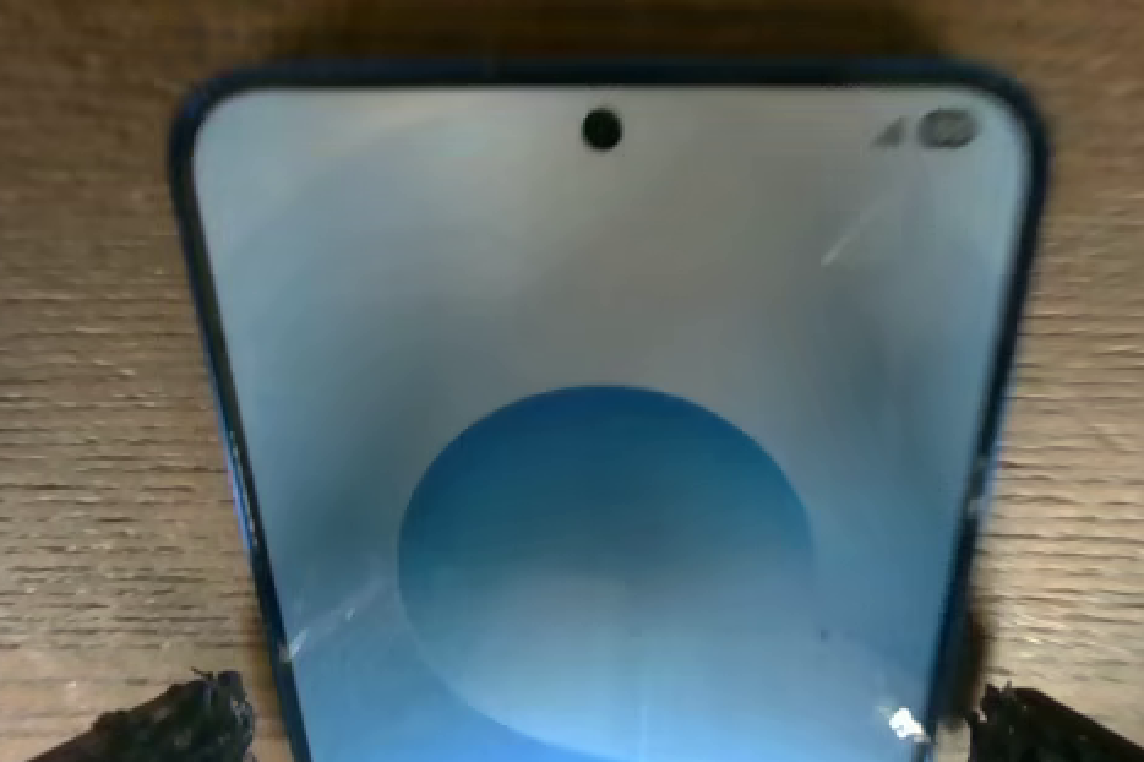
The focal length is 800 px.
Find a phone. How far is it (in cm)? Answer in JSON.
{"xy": [611, 295], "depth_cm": 7.7}
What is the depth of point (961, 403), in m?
0.081
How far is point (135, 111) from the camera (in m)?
0.075
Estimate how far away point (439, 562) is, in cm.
8.8
